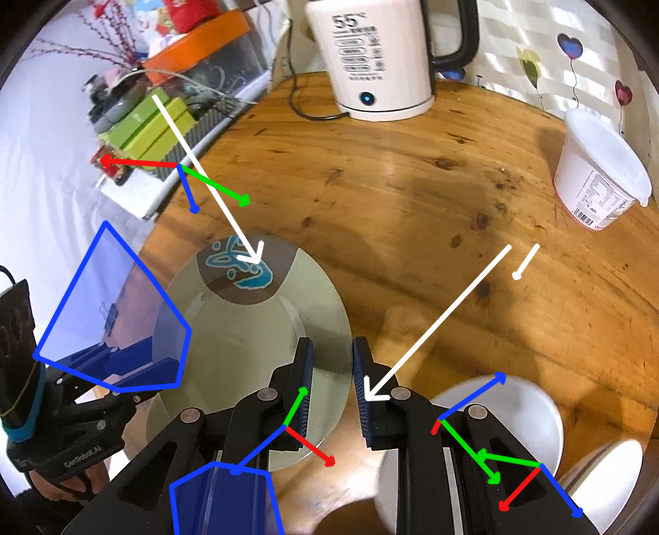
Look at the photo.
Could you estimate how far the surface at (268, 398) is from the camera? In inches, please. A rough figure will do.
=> Approximately 3 inches
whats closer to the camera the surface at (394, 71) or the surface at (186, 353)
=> The surface at (186, 353)
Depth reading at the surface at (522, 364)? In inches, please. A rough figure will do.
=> Approximately 6 inches
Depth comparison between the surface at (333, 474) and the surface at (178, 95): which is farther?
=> The surface at (178, 95)
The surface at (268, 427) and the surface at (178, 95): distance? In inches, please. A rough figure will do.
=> Approximately 25 inches
